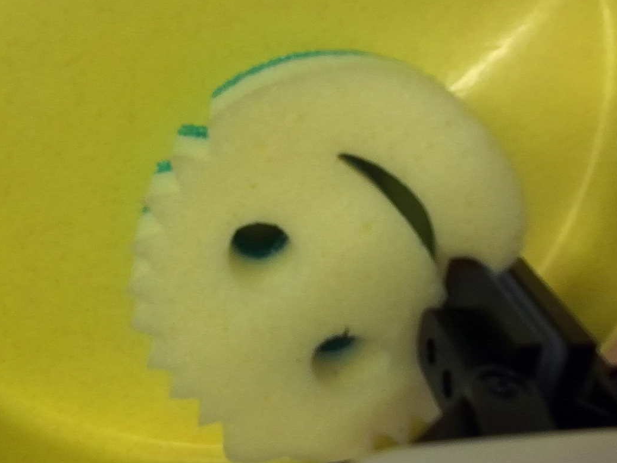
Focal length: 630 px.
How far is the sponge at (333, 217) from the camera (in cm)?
15.2
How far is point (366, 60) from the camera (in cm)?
13.4
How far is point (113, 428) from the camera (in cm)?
21.2
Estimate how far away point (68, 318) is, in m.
0.194
